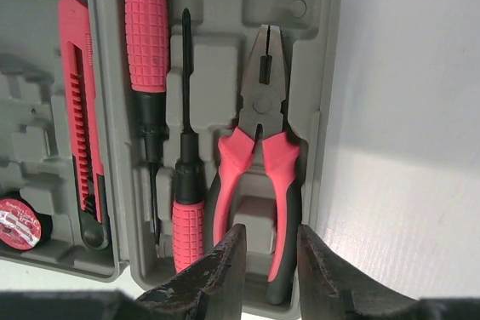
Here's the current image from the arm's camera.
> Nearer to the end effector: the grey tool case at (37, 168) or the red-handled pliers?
The red-handled pliers are nearer.
